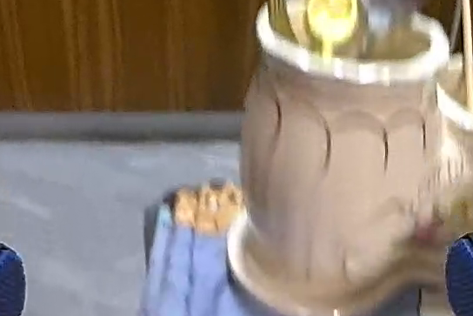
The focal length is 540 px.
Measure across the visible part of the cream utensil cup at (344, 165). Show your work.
Real span ≈ 8.1 cm
Opposite edges: (241, 153), (424, 176)
Span in pixels = √((424 - 241)² + (176 - 153)²) = 184 px
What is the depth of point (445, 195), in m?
0.235
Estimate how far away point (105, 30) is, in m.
1.108
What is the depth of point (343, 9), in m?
0.250
